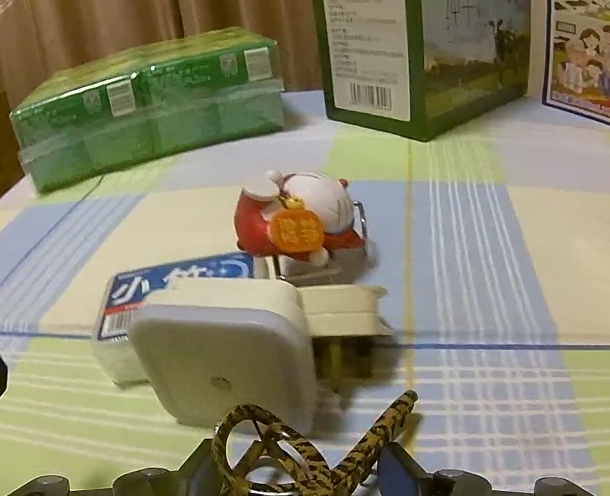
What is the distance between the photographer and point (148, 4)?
4.285 ft

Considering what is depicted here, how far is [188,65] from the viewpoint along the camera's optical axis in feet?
1.37

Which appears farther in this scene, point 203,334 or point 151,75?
point 151,75

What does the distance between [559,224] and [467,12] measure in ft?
0.81

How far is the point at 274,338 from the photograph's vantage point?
147 millimetres

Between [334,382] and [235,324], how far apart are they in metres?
0.07

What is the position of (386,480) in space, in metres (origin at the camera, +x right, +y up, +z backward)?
(0.022, -0.061, -0.113)

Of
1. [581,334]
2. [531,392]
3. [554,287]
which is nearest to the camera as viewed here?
[531,392]

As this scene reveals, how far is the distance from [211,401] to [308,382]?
0.134 ft

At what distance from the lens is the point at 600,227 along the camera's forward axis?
28.9 centimetres

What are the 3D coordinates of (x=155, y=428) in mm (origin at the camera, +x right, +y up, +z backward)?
(-65, -76, -186)

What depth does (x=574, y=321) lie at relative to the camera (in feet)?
0.71

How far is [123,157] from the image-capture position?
44.2 cm

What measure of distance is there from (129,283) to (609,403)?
0.774 ft

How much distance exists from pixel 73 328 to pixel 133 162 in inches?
9.53

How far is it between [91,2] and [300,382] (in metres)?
1.58

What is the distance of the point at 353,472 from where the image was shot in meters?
0.13

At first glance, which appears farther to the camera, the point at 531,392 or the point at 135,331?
the point at 531,392

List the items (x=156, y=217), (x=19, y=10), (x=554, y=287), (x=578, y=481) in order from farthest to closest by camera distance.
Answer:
(x=19, y=10), (x=156, y=217), (x=554, y=287), (x=578, y=481)

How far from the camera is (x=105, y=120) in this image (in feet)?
1.36

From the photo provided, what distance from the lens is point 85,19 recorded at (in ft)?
4.34

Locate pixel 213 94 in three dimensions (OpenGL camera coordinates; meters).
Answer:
(-0.086, 0.151, -0.436)

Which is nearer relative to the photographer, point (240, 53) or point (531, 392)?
point (531, 392)
